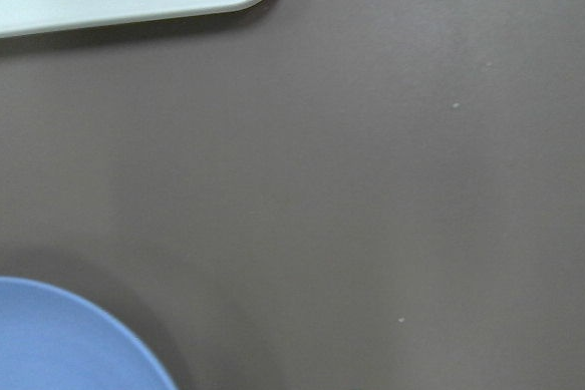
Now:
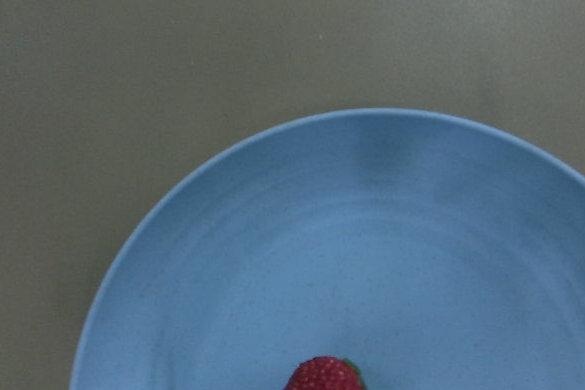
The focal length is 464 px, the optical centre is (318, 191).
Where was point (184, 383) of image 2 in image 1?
out of view
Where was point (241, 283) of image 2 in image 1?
out of view
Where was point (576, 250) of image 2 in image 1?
[148, 373]
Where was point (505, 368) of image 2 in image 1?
out of view
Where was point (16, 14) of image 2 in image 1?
out of view
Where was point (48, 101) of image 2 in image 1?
out of view
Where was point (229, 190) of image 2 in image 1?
out of view
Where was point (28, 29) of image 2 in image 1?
out of view
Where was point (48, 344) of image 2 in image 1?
out of view
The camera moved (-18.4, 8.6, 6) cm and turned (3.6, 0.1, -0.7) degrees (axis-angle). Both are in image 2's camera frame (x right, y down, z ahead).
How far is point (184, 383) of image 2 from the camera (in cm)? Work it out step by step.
Match in image 1: out of view, so can't triangulate
Depth by eye ≈ 18.8 cm
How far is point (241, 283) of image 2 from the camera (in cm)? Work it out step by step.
Match in image 1: out of view, so can't triangulate
Depth by eye ≈ 19.3 cm
